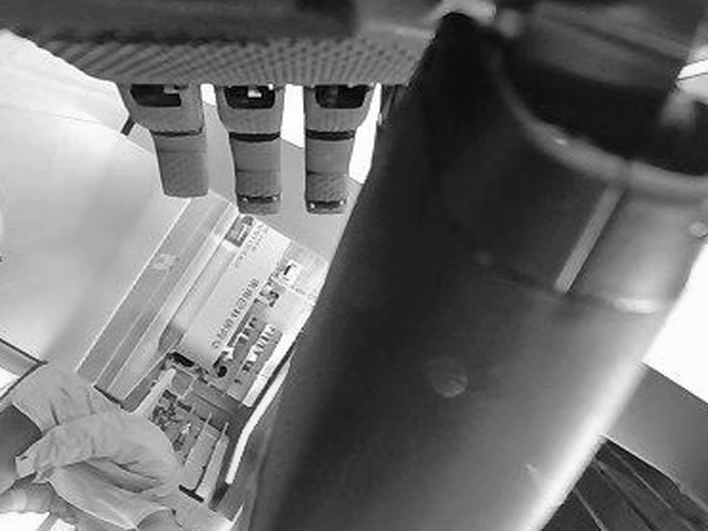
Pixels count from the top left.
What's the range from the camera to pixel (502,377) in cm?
approx. 6.2 cm
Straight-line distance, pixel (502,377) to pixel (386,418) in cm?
approx. 1.4 cm
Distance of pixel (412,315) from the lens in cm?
approx. 6.1 cm
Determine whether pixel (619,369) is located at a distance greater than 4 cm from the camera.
yes
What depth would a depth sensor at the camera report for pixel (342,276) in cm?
approx. 7.0 cm
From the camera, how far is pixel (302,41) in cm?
approx. 7.7 cm
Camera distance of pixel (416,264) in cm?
approx. 6.0 cm
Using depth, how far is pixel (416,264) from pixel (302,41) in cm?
approx. 3.7 cm
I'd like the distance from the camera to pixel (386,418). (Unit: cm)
approx. 6.6 cm
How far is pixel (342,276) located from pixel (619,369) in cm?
approx. 3.3 cm
